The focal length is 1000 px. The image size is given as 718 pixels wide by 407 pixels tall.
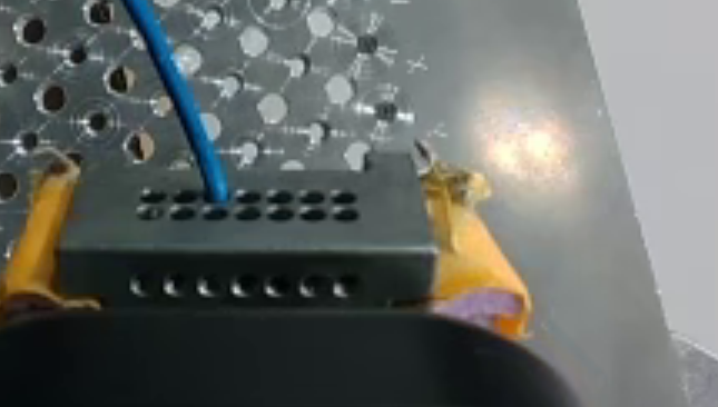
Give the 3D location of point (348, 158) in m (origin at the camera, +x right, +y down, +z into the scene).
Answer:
(-0.003, -0.013, 0.299)

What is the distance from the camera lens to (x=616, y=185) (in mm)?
311

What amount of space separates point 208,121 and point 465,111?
7.7cm

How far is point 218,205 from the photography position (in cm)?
11.8

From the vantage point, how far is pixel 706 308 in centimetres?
33.6

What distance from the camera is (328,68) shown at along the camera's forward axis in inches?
11.65

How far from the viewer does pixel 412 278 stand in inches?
4.53

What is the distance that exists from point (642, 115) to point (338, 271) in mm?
231

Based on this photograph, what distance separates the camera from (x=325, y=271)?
0.373 feet

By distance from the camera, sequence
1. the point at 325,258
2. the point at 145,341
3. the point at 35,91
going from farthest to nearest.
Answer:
the point at 35,91 → the point at 325,258 → the point at 145,341

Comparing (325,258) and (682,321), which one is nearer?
(325,258)

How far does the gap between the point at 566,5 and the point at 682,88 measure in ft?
0.16

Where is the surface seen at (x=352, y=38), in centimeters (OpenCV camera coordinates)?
(-0.2, -4.9, 29.6)

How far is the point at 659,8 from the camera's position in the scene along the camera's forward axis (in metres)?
0.32

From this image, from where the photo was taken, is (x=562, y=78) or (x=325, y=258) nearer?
(x=325, y=258)

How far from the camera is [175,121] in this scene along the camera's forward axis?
0.949 ft

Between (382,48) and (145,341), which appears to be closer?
(145,341)

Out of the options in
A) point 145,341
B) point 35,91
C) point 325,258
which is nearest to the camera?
point 145,341

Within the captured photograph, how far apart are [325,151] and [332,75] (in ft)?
0.07

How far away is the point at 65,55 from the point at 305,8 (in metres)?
0.07

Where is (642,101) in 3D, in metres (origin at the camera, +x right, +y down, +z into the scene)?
(0.088, -0.032, 0.323)

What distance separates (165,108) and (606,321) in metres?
0.15

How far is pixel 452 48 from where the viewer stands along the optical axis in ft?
0.99
